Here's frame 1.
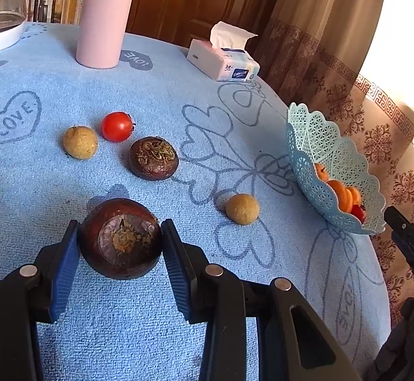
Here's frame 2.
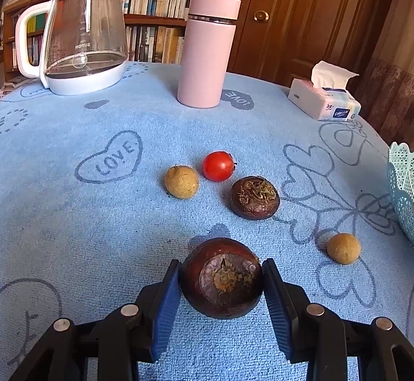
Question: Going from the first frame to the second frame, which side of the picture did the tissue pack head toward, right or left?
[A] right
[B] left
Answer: A

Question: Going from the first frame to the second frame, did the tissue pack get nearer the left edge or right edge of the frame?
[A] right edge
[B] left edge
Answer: A

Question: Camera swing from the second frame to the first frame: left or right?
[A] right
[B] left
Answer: A

